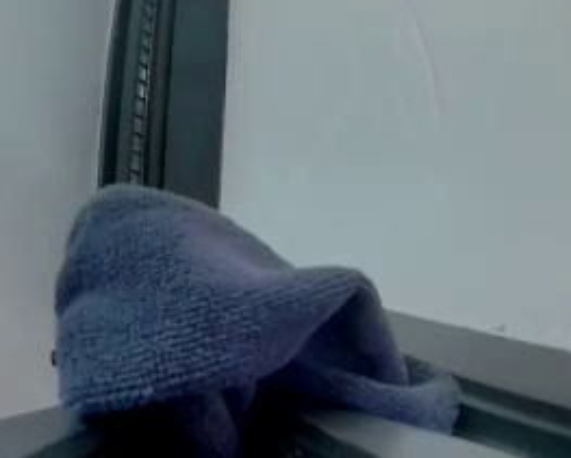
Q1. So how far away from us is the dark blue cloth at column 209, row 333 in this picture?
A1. Looks like 7 cm.

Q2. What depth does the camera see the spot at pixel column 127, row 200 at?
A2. Somewhere near 9 cm.

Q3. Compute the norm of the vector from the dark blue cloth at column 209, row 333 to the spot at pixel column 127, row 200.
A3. Around 5 cm, point to point.

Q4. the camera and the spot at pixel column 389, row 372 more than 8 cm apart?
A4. Yes

